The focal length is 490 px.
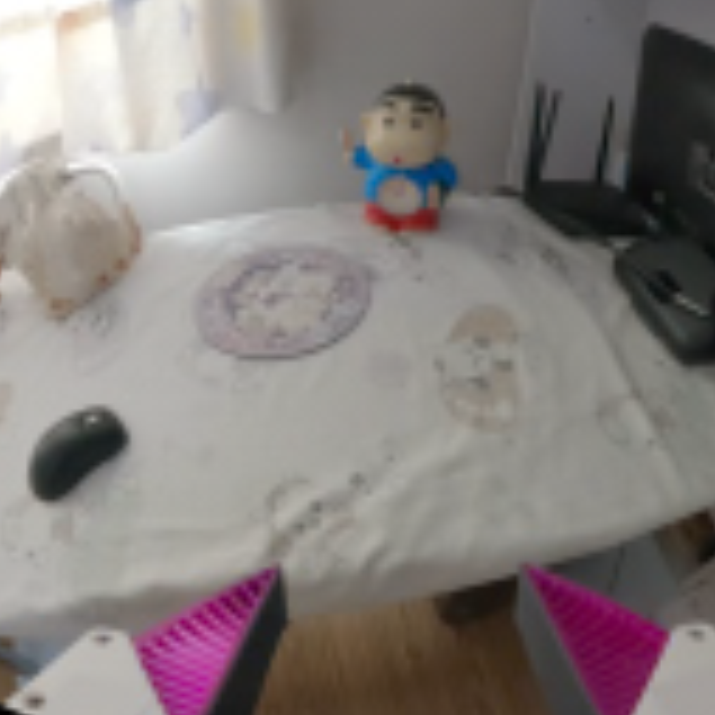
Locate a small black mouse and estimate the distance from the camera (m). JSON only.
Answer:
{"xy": [76, 447], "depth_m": 0.428}

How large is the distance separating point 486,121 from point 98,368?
0.86 metres

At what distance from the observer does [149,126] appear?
71.1cm

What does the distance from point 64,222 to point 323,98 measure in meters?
0.55

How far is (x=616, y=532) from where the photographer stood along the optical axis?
40.7cm

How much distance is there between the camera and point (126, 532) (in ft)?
1.29

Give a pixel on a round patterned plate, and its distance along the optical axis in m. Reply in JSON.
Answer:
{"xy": [278, 301], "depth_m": 0.612}

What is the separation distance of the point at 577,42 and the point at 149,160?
35.47 inches

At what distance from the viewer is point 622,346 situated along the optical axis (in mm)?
563

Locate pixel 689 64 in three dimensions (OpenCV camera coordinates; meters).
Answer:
(0.418, -0.398, 0.443)

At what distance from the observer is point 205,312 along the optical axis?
59.8 cm

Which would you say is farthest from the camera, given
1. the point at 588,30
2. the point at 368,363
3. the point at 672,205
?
the point at 588,30

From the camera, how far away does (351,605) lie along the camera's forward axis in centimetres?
38.2

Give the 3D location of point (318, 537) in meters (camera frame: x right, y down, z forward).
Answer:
(-0.035, 0.151, 0.397)

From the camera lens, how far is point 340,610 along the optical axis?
38.1 centimetres

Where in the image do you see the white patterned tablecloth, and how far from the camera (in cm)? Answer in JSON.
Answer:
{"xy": [340, 464], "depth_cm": 45.0}

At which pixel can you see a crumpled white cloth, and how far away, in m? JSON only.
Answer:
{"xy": [492, 368], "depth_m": 0.535}

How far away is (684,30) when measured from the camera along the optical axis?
649mm

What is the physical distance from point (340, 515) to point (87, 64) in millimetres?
817

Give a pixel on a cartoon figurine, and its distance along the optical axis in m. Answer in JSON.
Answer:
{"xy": [408, 160], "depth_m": 0.614}

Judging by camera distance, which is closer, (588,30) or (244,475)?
(244,475)

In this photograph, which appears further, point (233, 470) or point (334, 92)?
point (334, 92)
